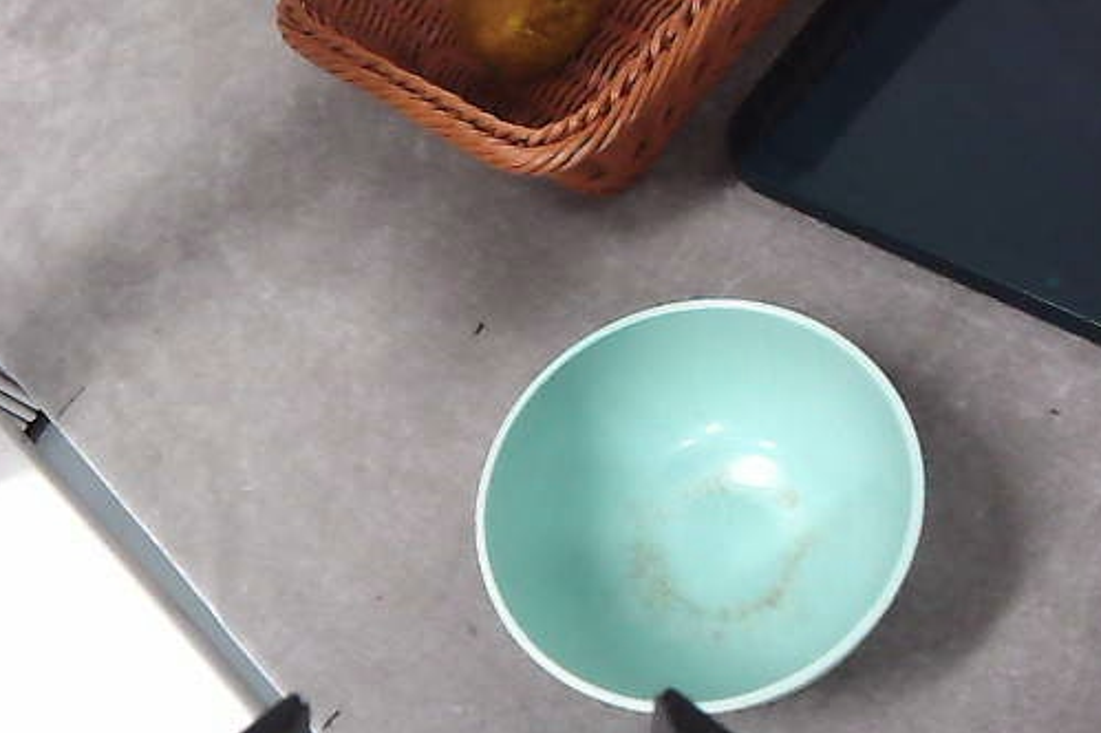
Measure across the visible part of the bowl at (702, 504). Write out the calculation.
Real span: about 12.3 cm
Edge pixels: (475, 506), (923, 506)
Span in the image = 923 - 475 = 448 px
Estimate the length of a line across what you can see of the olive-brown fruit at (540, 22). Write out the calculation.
Real span: about 5.7 cm
Edge pixels: (453, 22), (596, 22)
Span in the image = 596 - 453 = 143 px
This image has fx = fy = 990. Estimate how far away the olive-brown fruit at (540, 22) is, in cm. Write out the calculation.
Distance = focal length * real span / span in the image = 990 * 5.7 / 143 = 39.5 cm
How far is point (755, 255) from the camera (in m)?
0.350
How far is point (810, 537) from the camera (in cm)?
30.3
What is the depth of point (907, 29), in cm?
35.6
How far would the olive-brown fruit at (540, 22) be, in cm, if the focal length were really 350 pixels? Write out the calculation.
Distance = focal length * real span / span in the image = 350 * 5.7 / 143 = 14.0 cm
